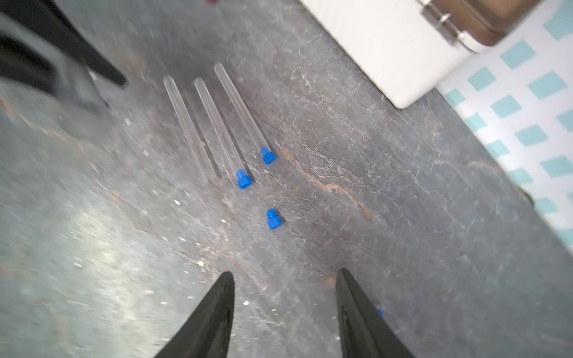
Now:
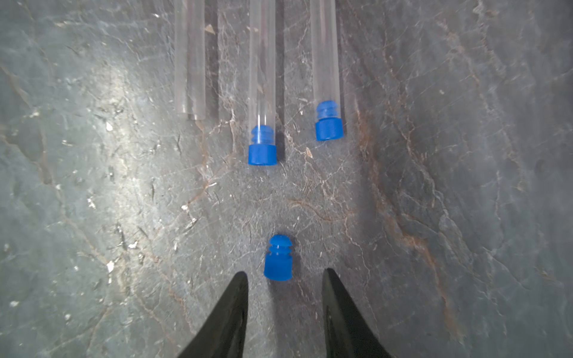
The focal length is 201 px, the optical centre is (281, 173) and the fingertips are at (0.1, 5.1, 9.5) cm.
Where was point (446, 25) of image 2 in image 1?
[297, 95]
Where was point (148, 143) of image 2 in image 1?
[196, 200]
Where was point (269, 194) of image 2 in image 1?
[257, 196]
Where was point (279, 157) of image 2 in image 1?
[253, 179]
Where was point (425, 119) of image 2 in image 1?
[308, 134]
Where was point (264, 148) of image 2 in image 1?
[244, 178]
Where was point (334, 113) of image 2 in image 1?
[267, 150]
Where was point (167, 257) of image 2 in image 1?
[225, 247]
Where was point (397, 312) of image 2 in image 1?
[341, 220]
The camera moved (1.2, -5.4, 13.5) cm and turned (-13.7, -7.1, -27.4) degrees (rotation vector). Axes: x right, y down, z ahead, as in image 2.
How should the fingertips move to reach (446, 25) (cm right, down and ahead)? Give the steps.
In image 1: (297, 95)
Lens distortion: small, but non-square pixels can throw off triangulation
Estimated depth ≈ 14.1 cm
Right of the camera ≈ 11.6 cm
Down from the camera ≈ -9.7 cm
From the fingertips = (right, down, depth) - fingertips = (11.6, -9.7, 14.1) - (0.1, 5.1, 9.5) = (11.5, -14.8, 4.6) cm
Between the fingers? no
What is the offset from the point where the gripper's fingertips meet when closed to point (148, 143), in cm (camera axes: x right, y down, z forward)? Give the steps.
In image 1: (196, 200)
Lens distortion: small
With the camera's turn undone = (196, 200) rotated by (13.7, 7.1, 27.4) degrees = (230, 118)
Parallax in x = 230 - 148 = 82 px
Pixels from centre = 230 - 281 = -51 px
Depth = (focal length · move right - pixels from centre · move ahead) / parallax = (201 · 1.2 - (-51) · 13.5) / 82 = (241.2 - (-688.5)) / 82 = 929.7 / 82 = 11.3 cm
Right of the camera = (x - centre x) · depth / focal length = (148 - 281) · 11.3 / 201 = -7.5 cm
Down from the camera = (y - centre y) · depth / focal length = (143 - 173) · 11.3 / 201 = -1.7 cm
From the fingertips = (right, down, depth) - fingertips = (-7.5, -1.7, 11.3) - (0.1, 5.1, 9.5) = (-7.6, -6.8, 1.8) cm
Between the fingers? no
